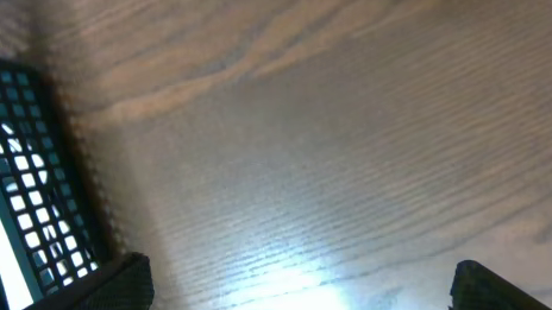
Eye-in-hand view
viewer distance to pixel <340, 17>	26.4 centimetres
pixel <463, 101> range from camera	25.6 centimetres
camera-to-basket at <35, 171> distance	26.4 centimetres
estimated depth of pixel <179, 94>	29.1 centimetres
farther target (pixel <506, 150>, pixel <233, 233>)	Pixel <233, 233>
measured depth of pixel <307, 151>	27.9 centimetres
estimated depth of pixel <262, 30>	27.5 centimetres
